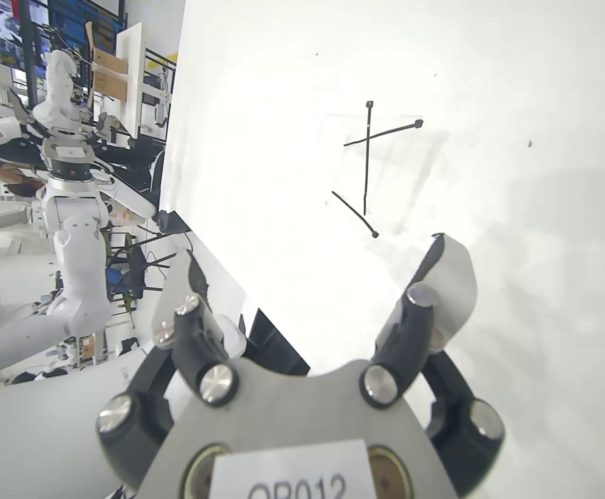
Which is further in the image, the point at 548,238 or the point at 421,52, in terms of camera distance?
the point at 421,52

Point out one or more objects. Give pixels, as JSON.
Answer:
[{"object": "faint clear sheet", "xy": [401, 156]}, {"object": "long tie", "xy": [366, 160]}, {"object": "shorter tie", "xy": [393, 131]}]

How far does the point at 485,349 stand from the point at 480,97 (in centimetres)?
19.1

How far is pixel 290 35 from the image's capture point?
29.2cm

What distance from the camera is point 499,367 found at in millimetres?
156

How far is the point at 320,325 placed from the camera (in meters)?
0.26

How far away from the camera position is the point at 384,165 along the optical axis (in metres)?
0.21

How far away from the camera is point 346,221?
0.785ft

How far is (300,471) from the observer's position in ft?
0.14

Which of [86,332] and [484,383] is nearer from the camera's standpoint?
[484,383]

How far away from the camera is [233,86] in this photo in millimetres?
390

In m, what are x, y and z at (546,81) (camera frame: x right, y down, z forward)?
(0.157, -0.103, 0.140)

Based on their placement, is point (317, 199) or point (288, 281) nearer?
point (317, 199)

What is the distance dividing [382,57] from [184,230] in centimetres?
204.2

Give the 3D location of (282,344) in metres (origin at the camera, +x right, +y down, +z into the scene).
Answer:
(-0.092, 0.406, 0.810)

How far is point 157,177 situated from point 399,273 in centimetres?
218.2

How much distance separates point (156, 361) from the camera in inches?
3.01
